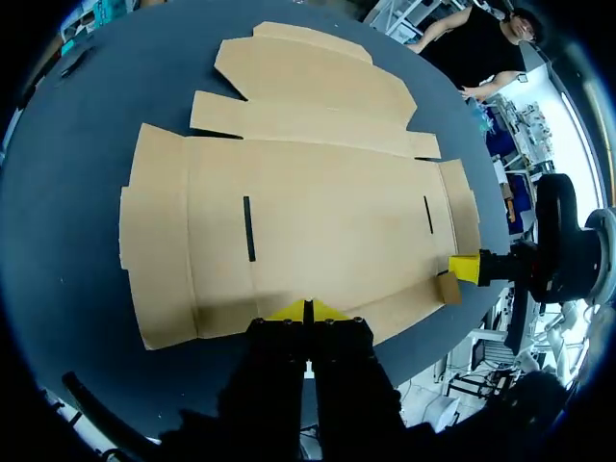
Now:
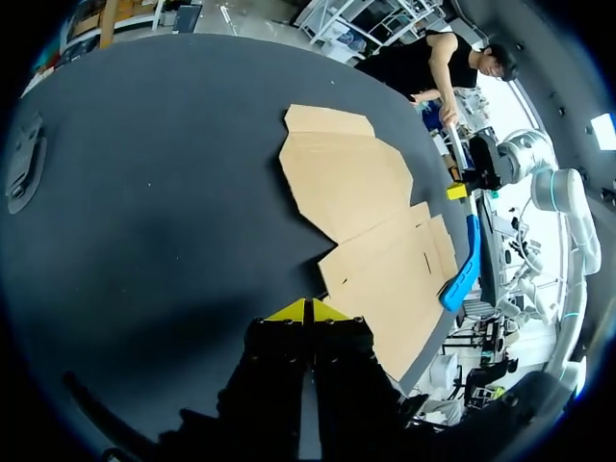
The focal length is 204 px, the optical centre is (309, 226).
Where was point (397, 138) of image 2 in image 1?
[412, 82]
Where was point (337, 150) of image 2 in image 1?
[303, 51]
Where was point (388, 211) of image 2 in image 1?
[359, 111]
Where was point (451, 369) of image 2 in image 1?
[448, 414]
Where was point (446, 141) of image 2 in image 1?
[506, 170]
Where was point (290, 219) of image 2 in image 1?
[208, 76]
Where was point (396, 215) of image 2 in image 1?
[374, 121]
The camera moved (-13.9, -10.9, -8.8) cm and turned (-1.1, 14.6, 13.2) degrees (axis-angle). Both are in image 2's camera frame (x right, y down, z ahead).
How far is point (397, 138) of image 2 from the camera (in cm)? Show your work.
In image 1: (412, 82)
Lens distortion: too large to triangulate
Estimated depth ≈ 38.8 cm
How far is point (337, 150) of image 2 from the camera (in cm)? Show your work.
In image 1: (303, 51)
Lens distortion: too large to triangulate
Estimated depth ≈ 25.3 cm
